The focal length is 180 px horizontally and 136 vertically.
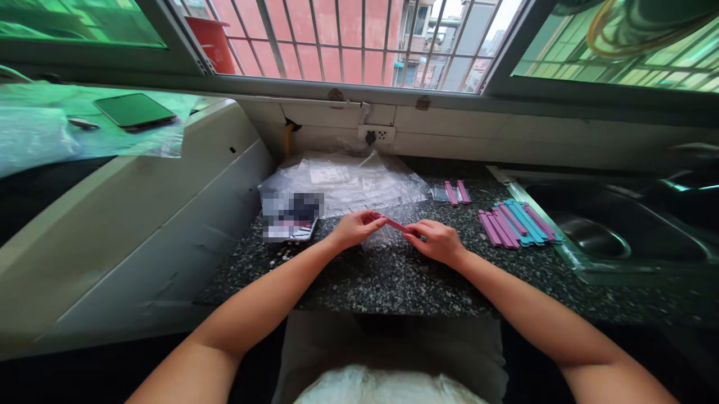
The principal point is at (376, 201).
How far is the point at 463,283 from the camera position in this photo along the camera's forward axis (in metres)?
0.314

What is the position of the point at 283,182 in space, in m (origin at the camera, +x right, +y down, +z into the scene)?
(-0.251, -0.070, 0.479)

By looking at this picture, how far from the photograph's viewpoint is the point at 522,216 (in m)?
0.424

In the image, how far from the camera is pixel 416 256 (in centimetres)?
34.8

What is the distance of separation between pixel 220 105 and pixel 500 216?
70.6 cm

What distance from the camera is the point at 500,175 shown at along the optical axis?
58.9 cm

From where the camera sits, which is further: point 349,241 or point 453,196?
point 453,196

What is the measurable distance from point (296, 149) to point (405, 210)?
46.1 cm

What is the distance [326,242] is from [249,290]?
0.126m

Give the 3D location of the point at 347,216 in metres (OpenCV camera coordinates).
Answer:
(-0.050, 0.034, 0.312)

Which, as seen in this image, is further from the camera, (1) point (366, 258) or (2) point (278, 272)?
(1) point (366, 258)

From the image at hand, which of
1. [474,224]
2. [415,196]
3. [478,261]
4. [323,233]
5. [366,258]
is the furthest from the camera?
[415,196]

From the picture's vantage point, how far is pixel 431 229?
0.312 meters

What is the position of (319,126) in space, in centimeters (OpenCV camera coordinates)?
(-19.8, -35.1, 61.6)

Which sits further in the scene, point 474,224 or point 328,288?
point 474,224

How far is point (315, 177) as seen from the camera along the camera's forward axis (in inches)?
18.98

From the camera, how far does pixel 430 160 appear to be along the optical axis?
2.143ft

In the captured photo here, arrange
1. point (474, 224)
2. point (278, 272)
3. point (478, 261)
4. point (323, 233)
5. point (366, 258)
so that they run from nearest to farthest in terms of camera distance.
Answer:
1. point (278, 272)
2. point (478, 261)
3. point (366, 258)
4. point (323, 233)
5. point (474, 224)

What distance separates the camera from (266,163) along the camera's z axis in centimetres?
53.9

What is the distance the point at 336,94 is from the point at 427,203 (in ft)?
1.504

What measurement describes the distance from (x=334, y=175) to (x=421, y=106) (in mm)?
354

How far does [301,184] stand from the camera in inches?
18.44

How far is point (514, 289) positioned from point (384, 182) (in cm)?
39.2
